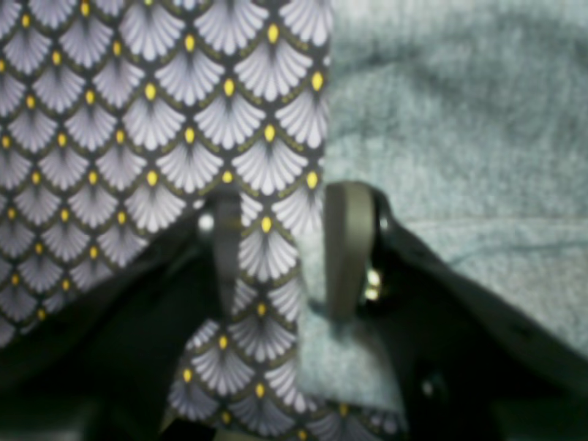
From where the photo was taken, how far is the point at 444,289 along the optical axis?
0.069 meters

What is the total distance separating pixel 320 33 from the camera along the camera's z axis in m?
0.132

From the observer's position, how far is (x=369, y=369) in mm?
121

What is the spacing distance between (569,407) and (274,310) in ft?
0.392

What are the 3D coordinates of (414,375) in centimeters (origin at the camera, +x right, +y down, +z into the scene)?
(2.9, 3.7, 8.0)

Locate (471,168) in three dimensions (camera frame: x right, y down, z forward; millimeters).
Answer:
(60, -17, 113)

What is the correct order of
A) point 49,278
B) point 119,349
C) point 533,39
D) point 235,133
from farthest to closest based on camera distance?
point 49,278
point 235,133
point 533,39
point 119,349

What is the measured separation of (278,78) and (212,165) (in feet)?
0.157

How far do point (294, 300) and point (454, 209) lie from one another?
7.6 cm

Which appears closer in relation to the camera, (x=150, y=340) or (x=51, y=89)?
(x=150, y=340)

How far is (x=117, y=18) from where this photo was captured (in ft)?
0.506

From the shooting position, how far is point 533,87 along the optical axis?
4.06 inches

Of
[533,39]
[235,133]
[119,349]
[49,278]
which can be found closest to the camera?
[119,349]

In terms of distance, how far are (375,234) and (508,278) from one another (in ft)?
0.196

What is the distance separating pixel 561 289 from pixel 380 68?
0.092 m

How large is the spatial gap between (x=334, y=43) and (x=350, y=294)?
7.6 centimetres

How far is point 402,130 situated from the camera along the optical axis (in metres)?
0.113

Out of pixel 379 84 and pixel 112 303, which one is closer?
pixel 112 303

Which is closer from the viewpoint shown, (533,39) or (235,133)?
(533,39)

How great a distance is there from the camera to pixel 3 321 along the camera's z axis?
197 millimetres

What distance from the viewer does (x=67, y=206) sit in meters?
0.175

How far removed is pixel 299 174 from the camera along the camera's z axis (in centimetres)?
14.1

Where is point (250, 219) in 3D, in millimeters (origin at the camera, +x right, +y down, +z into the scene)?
(-20, 0, 150)
